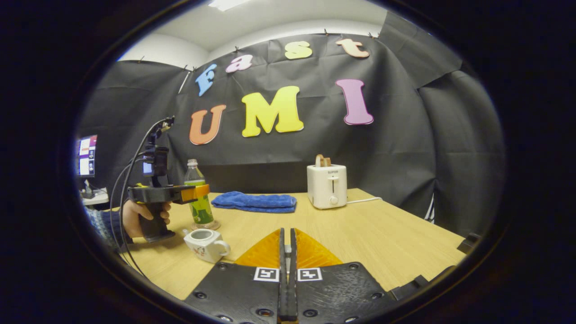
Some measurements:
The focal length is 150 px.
Question: How far is the wooden table seen at (x=382, y=238) from where the picture was taken in inches?
Answer: I'd say 9 inches.

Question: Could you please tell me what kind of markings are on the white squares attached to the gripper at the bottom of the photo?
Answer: Black, blocky marker patterns

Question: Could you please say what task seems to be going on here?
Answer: Someone seems to be using a hand-held gripper device to handle a bottle at the table.

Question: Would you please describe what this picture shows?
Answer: A gripper faces a wooden table holding a white toaster, a folded blue cloth, a bottle and a small white vessel, with a hand holding another device on the left and colorful letters on a black backdrop.

